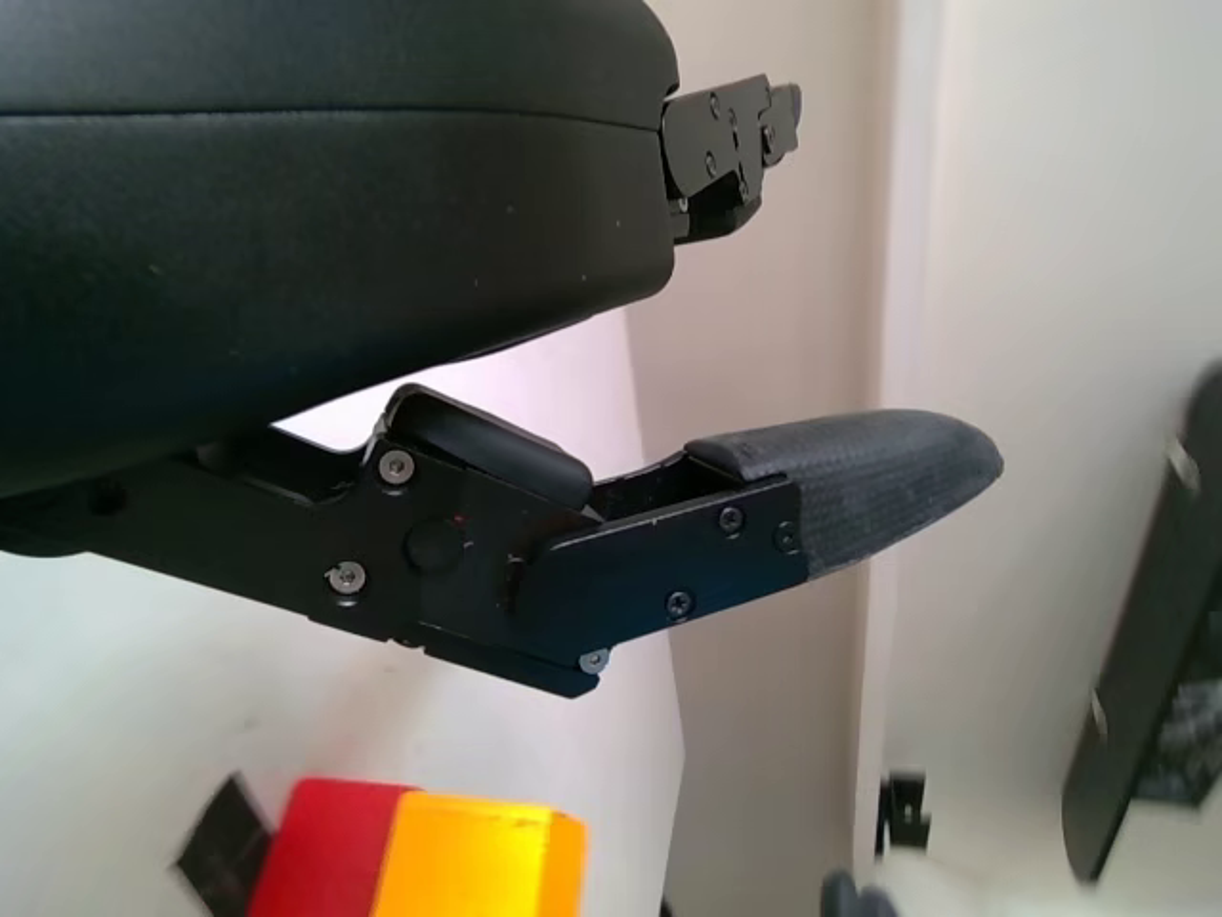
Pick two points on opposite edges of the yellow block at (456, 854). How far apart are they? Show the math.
Physical size ≈ 6.5 cm
Edge pixels: (386, 854), (583, 854)
Apparent size = 583 - 386 = 197 px
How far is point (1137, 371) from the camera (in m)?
0.877
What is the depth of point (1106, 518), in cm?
99.7
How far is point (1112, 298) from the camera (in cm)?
83.6
